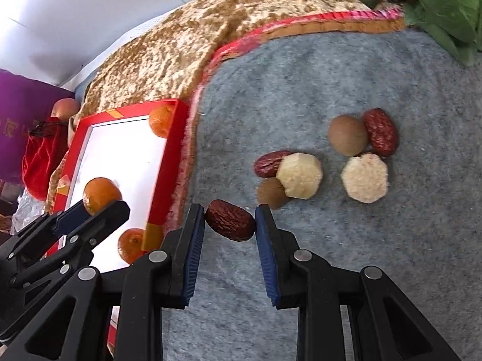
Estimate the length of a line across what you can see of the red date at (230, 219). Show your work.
Physical size: about 1.7 cm
Edges: (223, 236), (237, 206)
Size in the image = sqrt((237 - 223)^2 + (236 - 206)^2) = 33 px
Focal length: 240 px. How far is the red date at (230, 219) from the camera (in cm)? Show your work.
Depth = focal length * physical size / size in the image = 240 * 1.7 / 33 = 12.4 cm
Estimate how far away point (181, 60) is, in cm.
26.1
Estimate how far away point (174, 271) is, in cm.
7.3
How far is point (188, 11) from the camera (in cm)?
30.0
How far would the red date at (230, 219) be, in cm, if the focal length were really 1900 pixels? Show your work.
Depth = focal length * physical size / size in the image = 1900 * 1.7 / 33 = 97.9 cm
